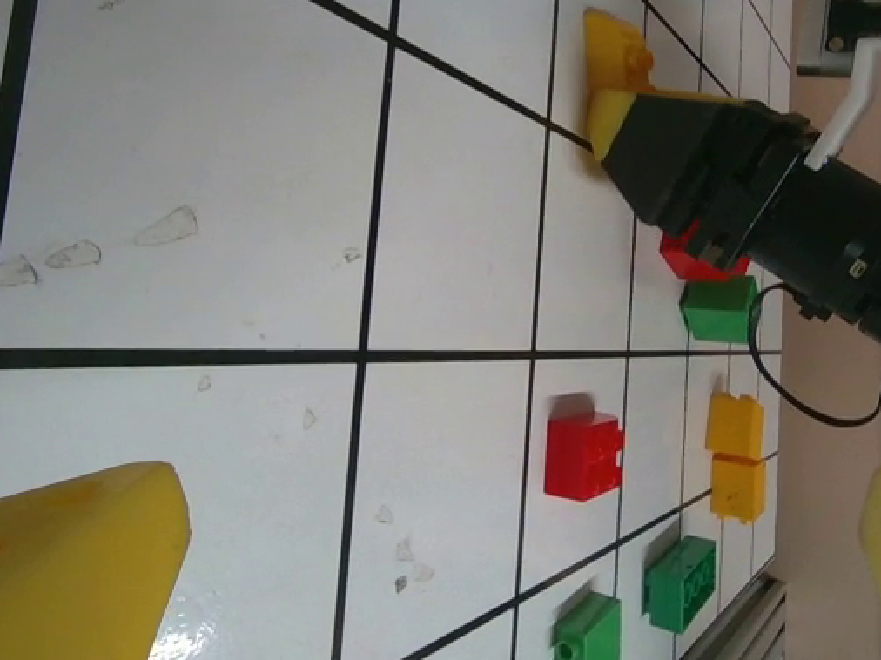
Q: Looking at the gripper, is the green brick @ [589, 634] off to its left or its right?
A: For the green brick @ [589, 634], it's right.
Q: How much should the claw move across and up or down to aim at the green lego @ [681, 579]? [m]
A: Jog 0.092 m right and 0.267 m down.
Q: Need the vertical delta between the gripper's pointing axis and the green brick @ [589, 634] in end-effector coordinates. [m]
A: 0.218 m down relative to the gripper axis.
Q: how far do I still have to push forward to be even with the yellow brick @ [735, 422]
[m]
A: Approx. 0.313 m.
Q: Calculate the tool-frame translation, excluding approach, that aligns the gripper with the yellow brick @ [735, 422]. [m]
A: Go 0.154 m right and 0.255 m down.
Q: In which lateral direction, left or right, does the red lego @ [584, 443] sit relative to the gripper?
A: I'd say right.
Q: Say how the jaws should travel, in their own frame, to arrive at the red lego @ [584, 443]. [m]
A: You'd move 0.028 m right, 0.134 m down and 0.158 m forward.
